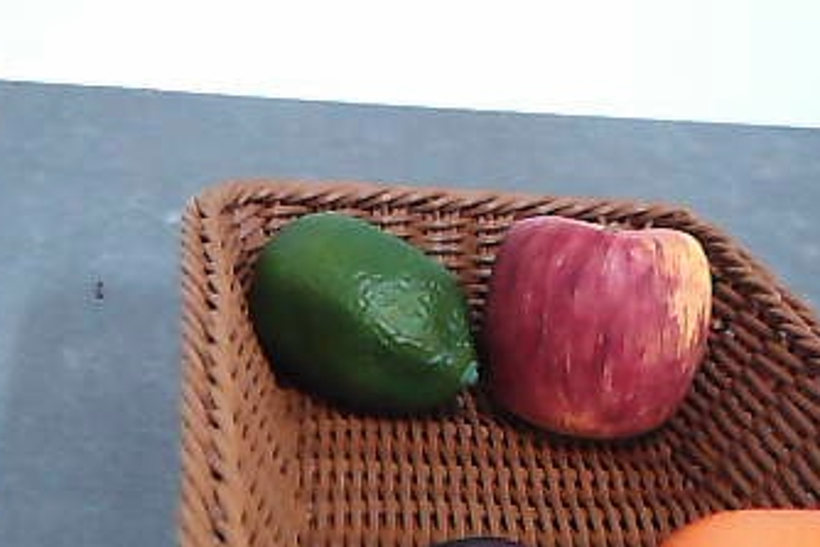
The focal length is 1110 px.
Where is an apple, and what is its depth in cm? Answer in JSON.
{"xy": [600, 310], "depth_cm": 33.5}
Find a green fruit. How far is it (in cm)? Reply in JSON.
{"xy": [359, 315], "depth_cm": 35.0}
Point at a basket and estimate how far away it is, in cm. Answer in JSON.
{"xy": [305, 494], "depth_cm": 33.7}
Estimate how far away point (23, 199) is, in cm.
53.5
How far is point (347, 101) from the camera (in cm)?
71.4
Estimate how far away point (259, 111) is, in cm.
68.3
